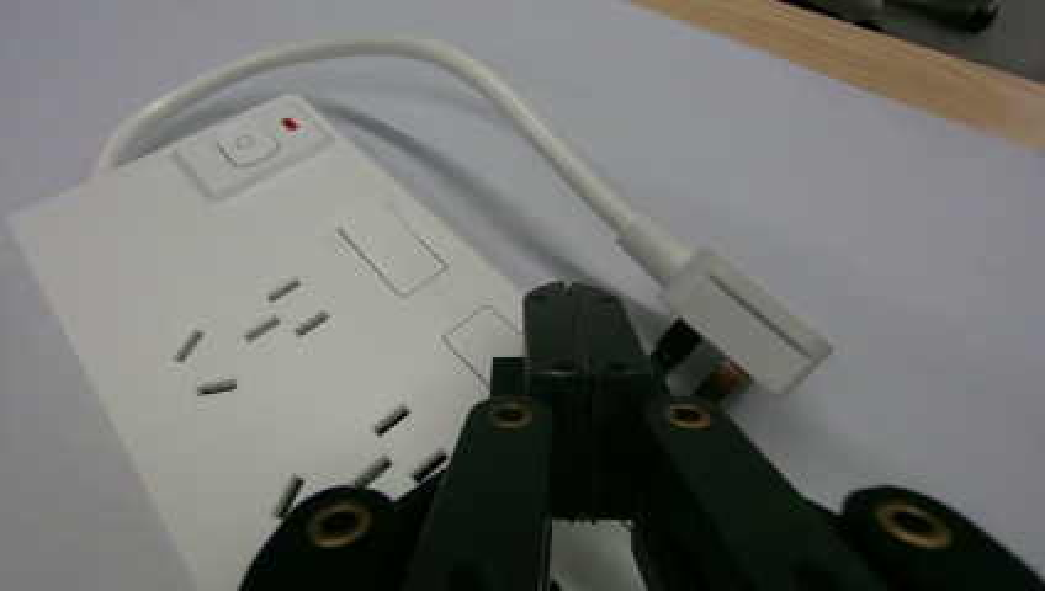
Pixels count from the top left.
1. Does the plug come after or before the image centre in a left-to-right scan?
after
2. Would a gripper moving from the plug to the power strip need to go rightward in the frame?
no
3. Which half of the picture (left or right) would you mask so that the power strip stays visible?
right
